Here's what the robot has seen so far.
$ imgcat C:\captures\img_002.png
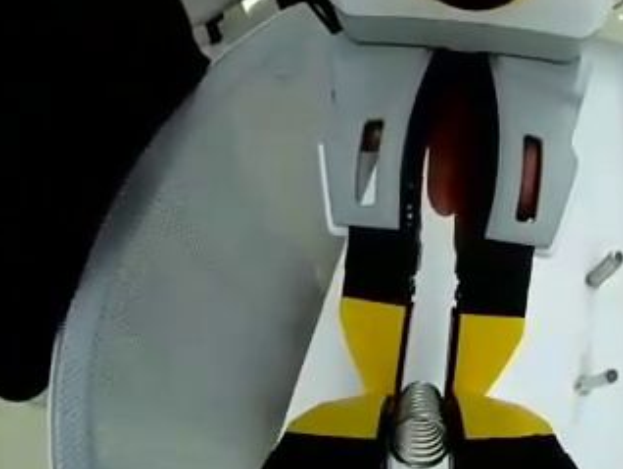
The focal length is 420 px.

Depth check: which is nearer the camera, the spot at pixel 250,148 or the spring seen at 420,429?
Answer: spring seen at 420,429
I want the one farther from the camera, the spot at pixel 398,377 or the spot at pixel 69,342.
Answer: spot at pixel 69,342
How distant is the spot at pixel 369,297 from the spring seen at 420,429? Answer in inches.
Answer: 1.7
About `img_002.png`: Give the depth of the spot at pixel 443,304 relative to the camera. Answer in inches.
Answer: 13.2
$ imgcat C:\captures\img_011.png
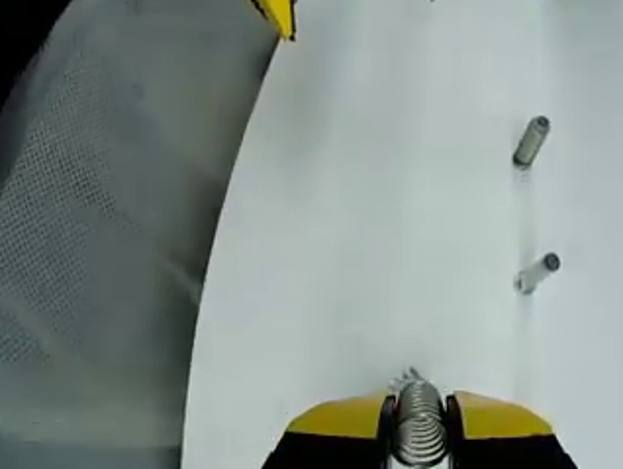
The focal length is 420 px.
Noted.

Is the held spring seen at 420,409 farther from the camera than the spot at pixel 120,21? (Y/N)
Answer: N
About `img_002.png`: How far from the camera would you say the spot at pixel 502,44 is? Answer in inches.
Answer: 3.9
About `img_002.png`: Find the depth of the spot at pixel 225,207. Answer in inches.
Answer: 13.7
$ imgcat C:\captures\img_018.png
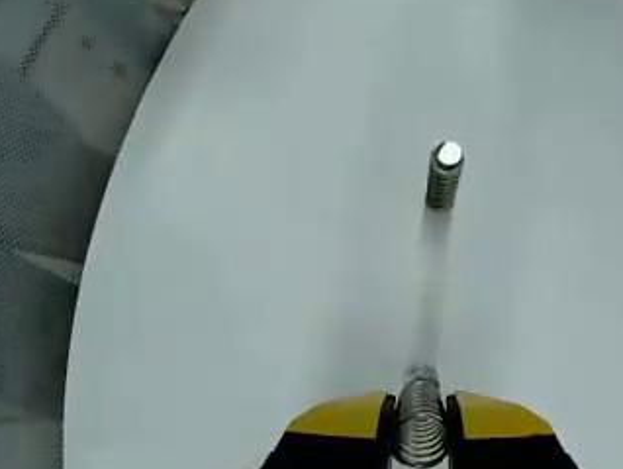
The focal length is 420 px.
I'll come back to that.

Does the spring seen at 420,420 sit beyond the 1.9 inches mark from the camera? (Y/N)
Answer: Y
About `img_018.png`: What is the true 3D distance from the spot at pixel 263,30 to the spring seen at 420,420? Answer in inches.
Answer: 11.2
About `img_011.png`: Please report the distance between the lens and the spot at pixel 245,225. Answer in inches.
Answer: 12.5
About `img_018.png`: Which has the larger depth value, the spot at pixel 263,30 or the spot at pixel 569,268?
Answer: spot at pixel 263,30
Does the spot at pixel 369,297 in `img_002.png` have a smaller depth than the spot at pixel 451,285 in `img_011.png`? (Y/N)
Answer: Y
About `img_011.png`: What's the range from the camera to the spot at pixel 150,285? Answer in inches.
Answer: 12.9
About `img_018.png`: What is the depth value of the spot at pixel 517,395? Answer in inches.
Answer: 7.3
